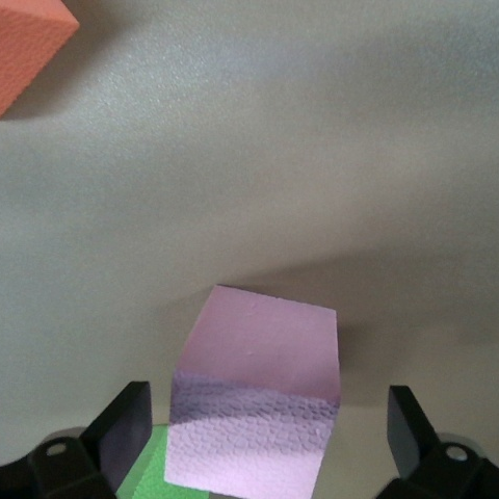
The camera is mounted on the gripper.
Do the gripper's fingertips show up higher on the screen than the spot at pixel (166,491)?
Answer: yes
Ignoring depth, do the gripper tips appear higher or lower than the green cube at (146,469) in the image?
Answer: higher
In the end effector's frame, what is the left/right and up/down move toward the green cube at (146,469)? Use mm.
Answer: 68 millimetres to the left and 54 millimetres down
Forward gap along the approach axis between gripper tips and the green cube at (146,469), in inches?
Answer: 1.6 inches
